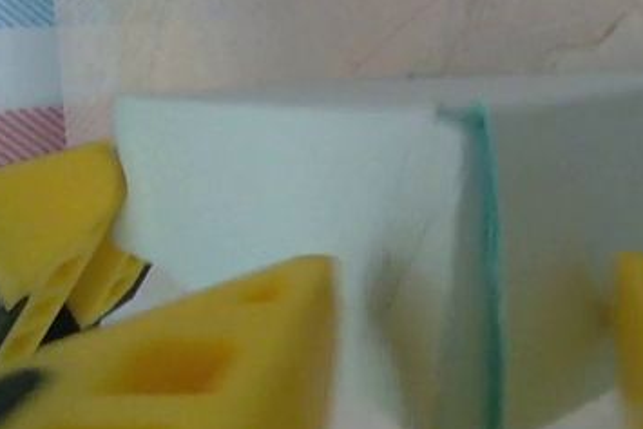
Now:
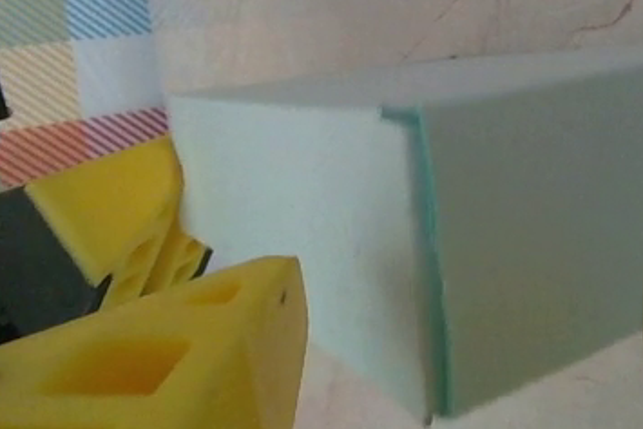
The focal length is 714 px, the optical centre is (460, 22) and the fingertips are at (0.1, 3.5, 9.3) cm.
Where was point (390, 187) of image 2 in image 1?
[433, 193]
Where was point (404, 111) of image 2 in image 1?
[466, 113]
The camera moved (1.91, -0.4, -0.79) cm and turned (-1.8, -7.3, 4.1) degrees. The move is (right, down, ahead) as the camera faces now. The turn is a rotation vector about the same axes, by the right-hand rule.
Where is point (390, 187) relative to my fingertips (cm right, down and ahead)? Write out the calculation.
Match in image 1: (433, 193)
Lens distortion: small
Without the rotation = (433, 193) rotated by (1.8, 7.3, -4.1) degrees = (535, 168)
Disparity in x = 535 - 390 = 145 px
Pixels from centre = 535 - 460 = 75 px
Depth = (focal length * move right - pixels from centre * move ahead) / disparity = (714 * 1.91 - 75 * (-0.79)) / 145 = (1363.74 - (-59.25)) / 145 = 1422.99 / 145 = 9.8 cm
Right of the camera = (x - centre x) * depth / focal length = (390 - 460) * 9.8 / 714 = -1.0 cm
Down from the camera = (y - centre y) * depth / focal length = (187 - 22) * 9.8 / 714 = 2.3 cm
Offset = (right, down, depth) - fingertips = (-1.0, 2.3, 9.8) - (0.1, 3.5, 9.3) = (-1.1, -1.2, 0.5) cm
Between the fingers? maybe
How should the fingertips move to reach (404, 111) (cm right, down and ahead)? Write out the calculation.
Match in image 1: (466, 113)
Lens distortion: small
Without the rotation = (466, 113) rotated by (1.8, 7.3, -4.1) degrees = (563, 87)
Disparity in x = 563 - 404 = 159 px
Pixels from centre = 563 - 460 = 103 px
Depth = (focal length * move right - pixels from centre * move ahead) / disparity = (714 * 1.91 - 103 * (-0.79)) / 159 = (1363.74 - (-81.37)) / 159 = 1445.11 / 159 = 9.1 cm
Right of the camera = (x - centre x) * depth / focal length = (404 - 460) * 9.1 / 714 = -0.7 cm
Down from the camera = (y - centre y) * depth / focal length = (111 - 22) * 9.1 / 714 = 1.1 cm
Offset = (right, down, depth) - fingertips = (-0.7, 1.1, 9.1) - (0.1, 3.5, 9.3) = (-0.8, -2.4, -0.2) cm
Between the fingers? no
